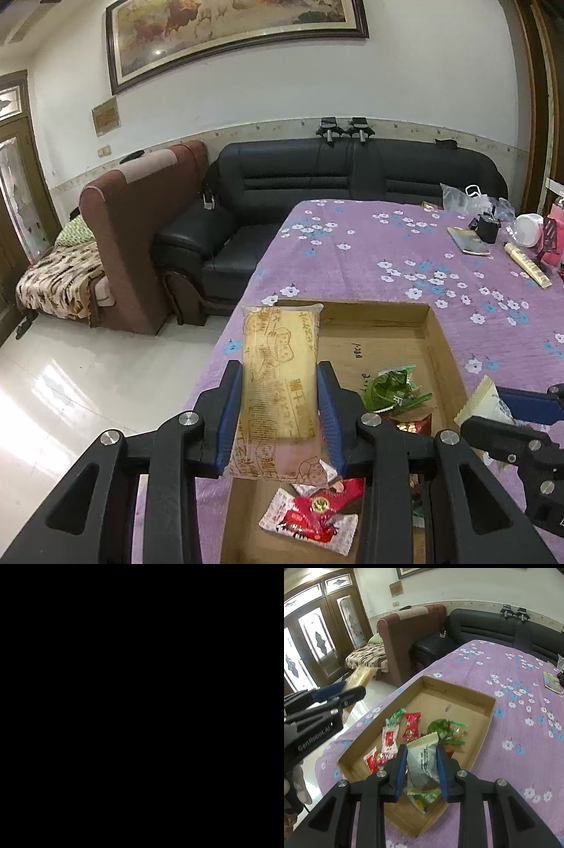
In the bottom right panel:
- Determine whether the grey-silver snack pouch at pixel x=422, y=763 is positioned at a distance of less than 5.1 cm from the camera. True or false?
- false
- Estimate the real-world distance between the spot at pixel x=420, y=782 and the purple flowered tablecloth at pixel x=519, y=740. Give it in cm. Round it. Reply in plain English.
- As the crow flies, the spot at pixel x=420, y=782 to the purple flowered tablecloth at pixel x=519, y=740 is 23 cm.
- Calculate the distance from the spot at pixel x=362, y=743 to the grey-silver snack pouch at pixel x=422, y=763. Give it in cm. Round it. Reply in plain English.
- The actual distance between the spot at pixel x=362, y=743 and the grey-silver snack pouch at pixel x=422, y=763 is close to 20 cm.
- In this picture, how far from the camera is the spot at pixel x=416, y=629 (cm)? Round it. Reply in plain English.
- From the look of it, the spot at pixel x=416, y=629 is 125 cm from the camera.
- Compute the depth of the purple flowered tablecloth at pixel x=519, y=740 in camera coordinates. Give it in cm. Round it. Reply in plain English.
- The purple flowered tablecloth at pixel x=519, y=740 is at a depth of 22 cm.
